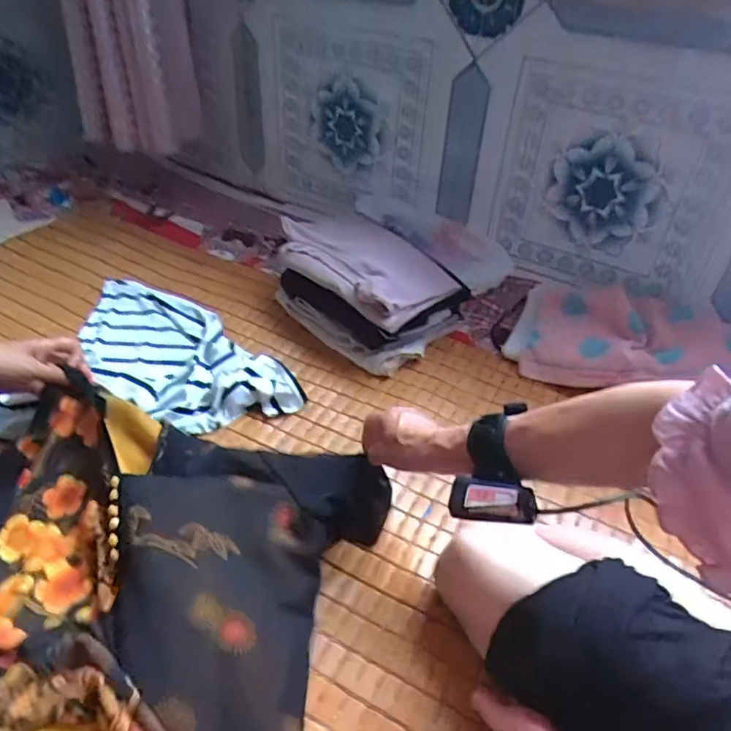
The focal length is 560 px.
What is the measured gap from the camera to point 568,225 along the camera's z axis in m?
0.992

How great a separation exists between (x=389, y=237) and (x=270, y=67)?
47.8 centimetres

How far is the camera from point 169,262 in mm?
1125

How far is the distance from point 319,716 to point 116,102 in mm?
1240

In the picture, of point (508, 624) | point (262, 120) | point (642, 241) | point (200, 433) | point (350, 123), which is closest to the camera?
point (508, 624)

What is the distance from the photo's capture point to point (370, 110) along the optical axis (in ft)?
3.495

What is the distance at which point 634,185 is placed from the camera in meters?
0.873

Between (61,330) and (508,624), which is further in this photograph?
(61,330)

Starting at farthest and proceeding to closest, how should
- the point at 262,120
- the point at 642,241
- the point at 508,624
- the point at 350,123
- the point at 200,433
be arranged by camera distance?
the point at 262,120 → the point at 350,123 → the point at 642,241 → the point at 200,433 → the point at 508,624

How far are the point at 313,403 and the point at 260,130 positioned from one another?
28.48 inches

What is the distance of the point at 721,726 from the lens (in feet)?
1.275

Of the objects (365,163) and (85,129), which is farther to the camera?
(85,129)

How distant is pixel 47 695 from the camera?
471 mm

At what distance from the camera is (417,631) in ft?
1.866

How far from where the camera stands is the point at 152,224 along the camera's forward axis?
124.6cm

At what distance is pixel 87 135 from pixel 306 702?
1.297 metres

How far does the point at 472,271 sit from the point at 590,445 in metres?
0.656

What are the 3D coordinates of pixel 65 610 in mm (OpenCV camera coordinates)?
(-296, 241, 555)

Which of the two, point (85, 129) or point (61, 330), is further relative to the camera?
point (85, 129)

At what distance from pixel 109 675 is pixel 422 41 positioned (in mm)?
867

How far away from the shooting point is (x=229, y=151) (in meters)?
1.287

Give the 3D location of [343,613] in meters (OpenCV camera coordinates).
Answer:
(-0.023, 0.261, 0.591)

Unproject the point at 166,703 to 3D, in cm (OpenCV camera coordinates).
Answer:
(-16.6, 28.2, 46.8)
